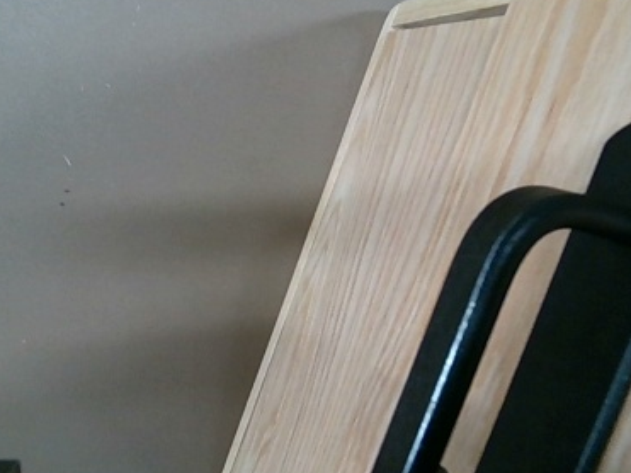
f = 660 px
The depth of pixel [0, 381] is 0.355 m.
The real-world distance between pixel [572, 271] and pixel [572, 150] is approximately 0.040 m.
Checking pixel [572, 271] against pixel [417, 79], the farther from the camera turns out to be pixel [417, 79].
